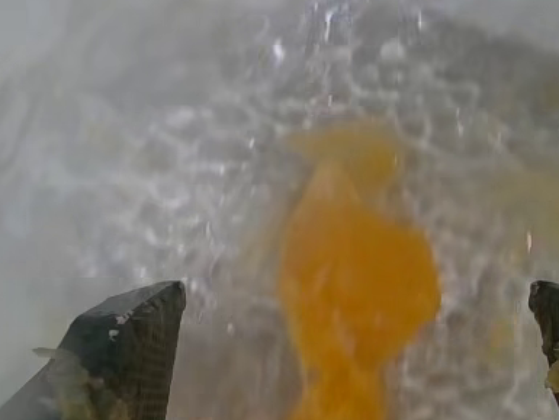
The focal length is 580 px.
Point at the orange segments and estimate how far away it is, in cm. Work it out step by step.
Pixel: (356, 269)
Edges: (279, 285), (405, 345)
Span in pixels = √((405 − 279)² + (345 − 285)²) = 140 px
Real span ≈ 2.8 cm
Depth = focal length × real span ÷ span in pixels = 580 × 2.8 ÷ 140 = 11.6 cm
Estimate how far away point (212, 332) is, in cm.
11.9
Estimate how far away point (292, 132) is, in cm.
12.2
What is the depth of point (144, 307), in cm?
8.8
